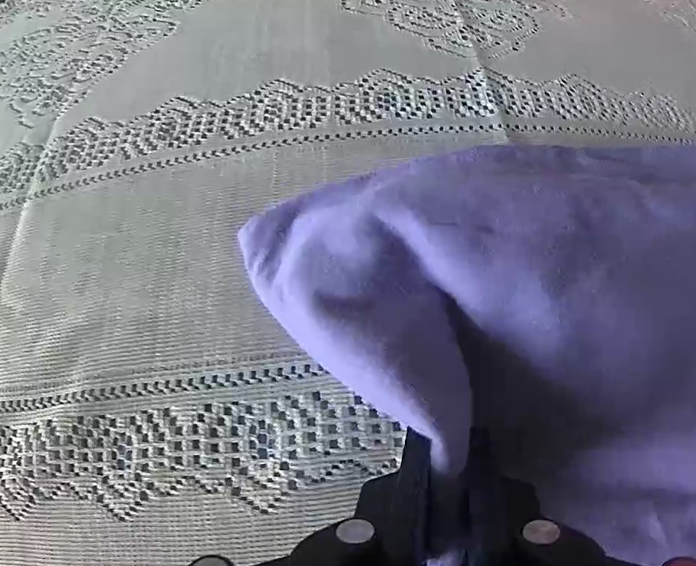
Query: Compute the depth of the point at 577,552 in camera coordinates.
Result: 2.5 inches
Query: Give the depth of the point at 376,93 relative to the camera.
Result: 7.6 inches
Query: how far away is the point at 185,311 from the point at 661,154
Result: 7.2 inches
